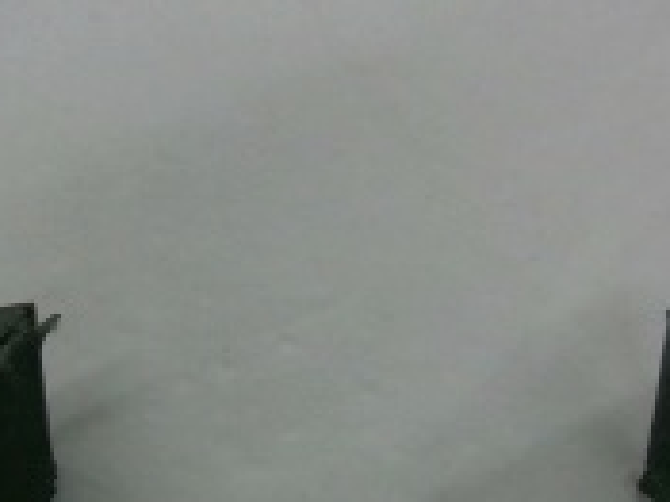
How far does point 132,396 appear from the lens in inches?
4.21

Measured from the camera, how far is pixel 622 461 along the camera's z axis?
107mm

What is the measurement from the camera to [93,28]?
5.43 inches

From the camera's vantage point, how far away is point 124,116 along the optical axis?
129mm

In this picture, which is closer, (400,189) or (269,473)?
(269,473)

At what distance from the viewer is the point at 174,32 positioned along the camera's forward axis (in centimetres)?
13.9

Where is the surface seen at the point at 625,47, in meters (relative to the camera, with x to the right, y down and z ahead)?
(0.048, -0.034, 0.144)

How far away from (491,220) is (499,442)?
1.33 inches

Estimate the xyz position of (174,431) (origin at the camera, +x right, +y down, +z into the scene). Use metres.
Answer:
(-0.021, 0.023, 0.105)

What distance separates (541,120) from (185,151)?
0.056m

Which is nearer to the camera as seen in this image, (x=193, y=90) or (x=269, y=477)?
(x=269, y=477)

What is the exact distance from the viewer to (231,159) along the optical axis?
12.7 cm

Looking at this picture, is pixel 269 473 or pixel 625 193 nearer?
pixel 269 473

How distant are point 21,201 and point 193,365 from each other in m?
0.037

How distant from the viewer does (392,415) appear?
0.108m

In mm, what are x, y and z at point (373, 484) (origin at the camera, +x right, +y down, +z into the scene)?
(5, 29, 103)

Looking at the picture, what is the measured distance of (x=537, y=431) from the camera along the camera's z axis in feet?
0.356

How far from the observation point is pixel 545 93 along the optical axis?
5.41 inches

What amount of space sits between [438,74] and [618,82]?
0.030m

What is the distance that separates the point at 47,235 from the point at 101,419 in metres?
0.029

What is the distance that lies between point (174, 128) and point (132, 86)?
0.011m
